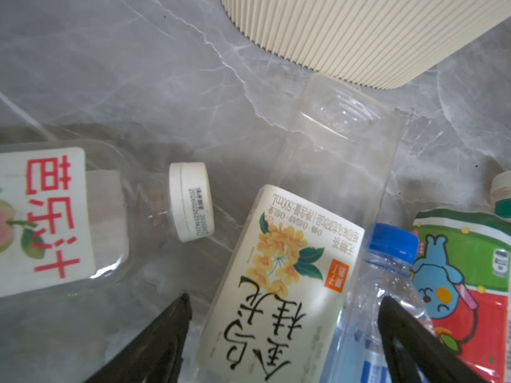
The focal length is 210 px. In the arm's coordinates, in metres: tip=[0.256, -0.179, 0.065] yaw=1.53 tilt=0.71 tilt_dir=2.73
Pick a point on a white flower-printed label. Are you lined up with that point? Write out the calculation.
White flower-printed label: pixel (289, 252)
Where the gripper would land if lowered straight down: (281, 308)
Offset right in the image ≈ 0.004 m
Offset up in the image ≈ 0.023 m
Image right, in the arm's axes = (cos(yaw), sin(yaw)) = (cos(1.53), sin(1.53)) = (0.041, 0.999)
Image up, in the arm's axes = (-sin(yaw), cos(yaw)) = (-0.999, 0.041)
Move = offset right * image right + offset up * image up = 0.004 * (0.041, 0.999) + 0.023 * (-0.999, 0.041) = (-0.023, 0.005) m
Target = tip + move = (0.256, -0.179) + (-0.023, 0.005) = (0.233, -0.174) m
Distance to move = sqrt((-0.023)^2 + 0.005^2) = 0.024 m
Lined up (within 0.02 m)? 0.024 >= 0.02, so no
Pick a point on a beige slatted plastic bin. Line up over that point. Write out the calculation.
Beige slatted plastic bin: pixel (376, 40)
Where the gripper would land if lowered straight down: (281, 308)
Offset right in the image ≈ 0.067 m
Offset up in the image ≈ 0.149 m
Image right, in the arm's axes = (cos(yaw), sin(yaw)) = (cos(1.53), sin(1.53)) = (0.041, 0.999)
Image up, in the arm's axes = (-sin(yaw), cos(yaw)) = (-0.999, 0.041)
Move = offset right * image right + offset up * image up = 0.067 * (0.041, 0.999) + 0.149 * (-0.999, 0.041) = (-0.146, 0.073) m
Target = tip + move = (0.256, -0.179) + (-0.146, 0.073) = (0.110, -0.106) m
Distance to move = sqrt((-0.146)^2 + 0.073^2) = 0.163 m
Lined up before moving (within 0.02 m)? 0.163 >= 0.02, so no
